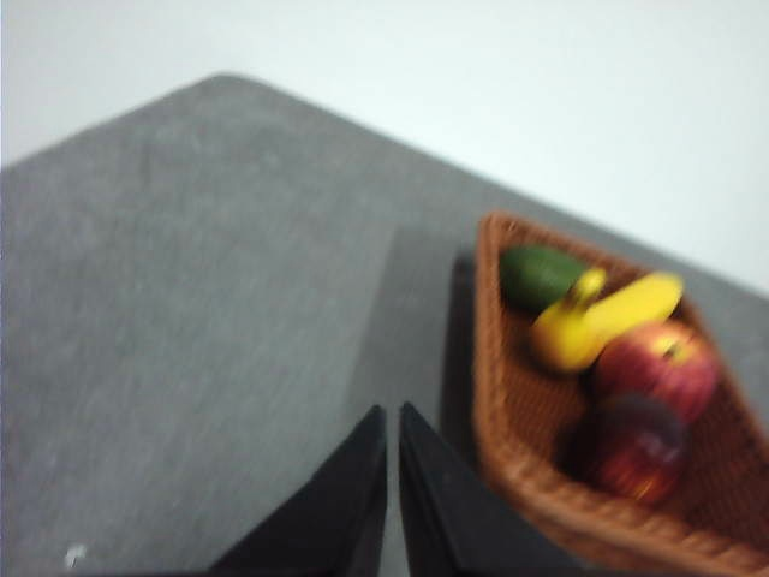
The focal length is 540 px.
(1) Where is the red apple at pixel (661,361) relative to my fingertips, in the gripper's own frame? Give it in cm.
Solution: Right 16.6 centimeters, down 9.1 centimeters, forward 20.1 centimeters.
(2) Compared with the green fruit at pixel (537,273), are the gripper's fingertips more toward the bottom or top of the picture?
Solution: Bottom.
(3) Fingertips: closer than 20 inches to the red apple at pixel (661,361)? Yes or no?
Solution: Yes.
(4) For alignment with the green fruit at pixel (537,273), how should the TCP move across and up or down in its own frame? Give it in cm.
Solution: Right 11.2 centimeters, down 6.8 centimeters.
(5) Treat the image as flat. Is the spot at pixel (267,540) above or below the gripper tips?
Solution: Below.
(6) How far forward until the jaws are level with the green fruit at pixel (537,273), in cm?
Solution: 30.1 centimeters.
